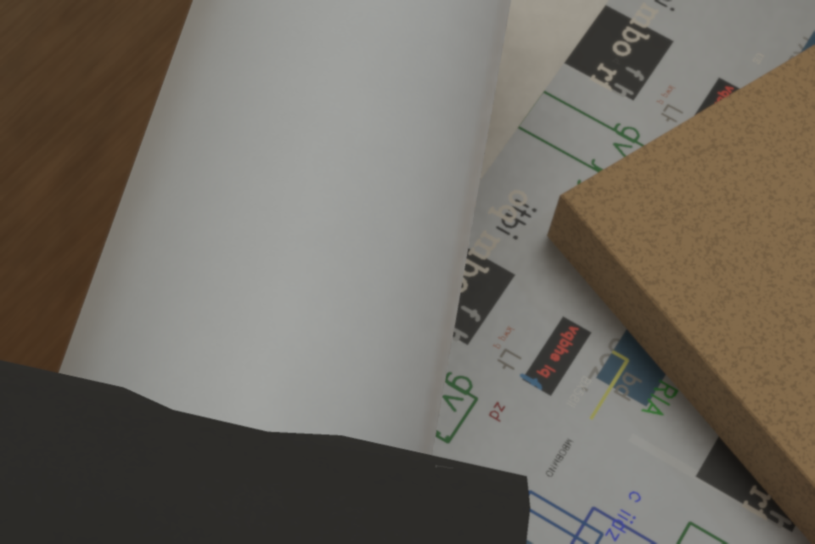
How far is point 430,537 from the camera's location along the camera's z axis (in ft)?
0.889

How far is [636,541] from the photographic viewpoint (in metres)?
0.810

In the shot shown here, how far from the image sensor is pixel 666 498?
82.1 centimetres

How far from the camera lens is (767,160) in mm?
871

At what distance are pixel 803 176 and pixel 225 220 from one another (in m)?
0.586

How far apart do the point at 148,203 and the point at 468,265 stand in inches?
21.23

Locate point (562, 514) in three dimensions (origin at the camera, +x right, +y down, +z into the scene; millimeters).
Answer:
(64, 99, 813)

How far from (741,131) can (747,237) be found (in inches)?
2.18

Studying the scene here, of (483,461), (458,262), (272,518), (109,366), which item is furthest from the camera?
(483,461)

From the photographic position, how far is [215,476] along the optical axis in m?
0.273

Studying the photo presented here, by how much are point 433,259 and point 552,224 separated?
1.753ft

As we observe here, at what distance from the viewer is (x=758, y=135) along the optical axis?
0.878 m

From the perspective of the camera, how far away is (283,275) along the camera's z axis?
313 mm

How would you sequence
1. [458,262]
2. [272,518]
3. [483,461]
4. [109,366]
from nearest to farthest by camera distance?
[272,518] < [109,366] < [458,262] < [483,461]

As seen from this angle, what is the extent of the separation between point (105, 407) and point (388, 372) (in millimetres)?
51

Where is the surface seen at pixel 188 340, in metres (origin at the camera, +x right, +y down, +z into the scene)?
(-0.033, 0.010, 0.302)

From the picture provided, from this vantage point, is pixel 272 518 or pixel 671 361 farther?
pixel 671 361

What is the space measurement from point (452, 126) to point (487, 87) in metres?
0.029

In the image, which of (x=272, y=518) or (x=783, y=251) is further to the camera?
(x=783, y=251)

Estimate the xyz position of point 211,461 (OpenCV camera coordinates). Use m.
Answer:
(-0.027, 0.026, 0.276)

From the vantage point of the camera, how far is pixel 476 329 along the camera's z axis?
853 millimetres

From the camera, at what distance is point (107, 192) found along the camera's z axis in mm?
1265

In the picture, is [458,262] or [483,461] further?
[483,461]
